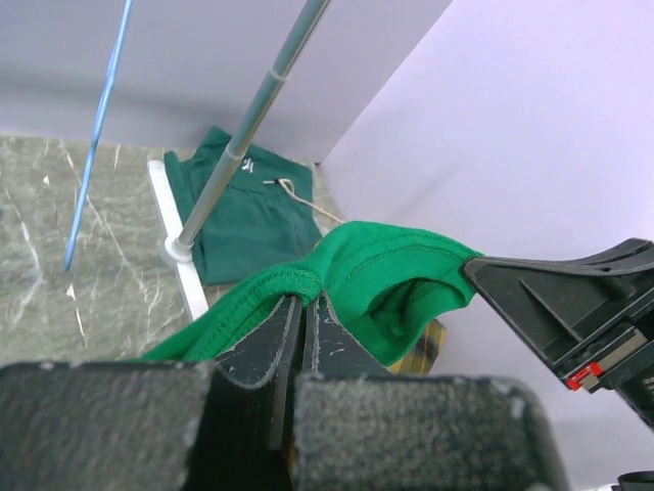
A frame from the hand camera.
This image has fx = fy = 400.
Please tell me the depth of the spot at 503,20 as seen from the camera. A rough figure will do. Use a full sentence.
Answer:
The spot at 503,20 is at a depth of 28 in.
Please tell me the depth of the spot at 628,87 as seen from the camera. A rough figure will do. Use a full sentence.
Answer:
The spot at 628,87 is at a depth of 23 in.
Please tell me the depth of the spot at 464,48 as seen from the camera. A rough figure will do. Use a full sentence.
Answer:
The spot at 464,48 is at a depth of 30 in.
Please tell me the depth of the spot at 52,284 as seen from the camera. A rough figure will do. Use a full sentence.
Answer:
The spot at 52,284 is at a depth of 21 in.
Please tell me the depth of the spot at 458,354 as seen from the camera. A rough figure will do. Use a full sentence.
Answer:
The spot at 458,354 is at a depth of 33 in.
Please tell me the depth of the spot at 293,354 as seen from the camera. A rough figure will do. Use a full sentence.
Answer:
The spot at 293,354 is at a depth of 3 in.
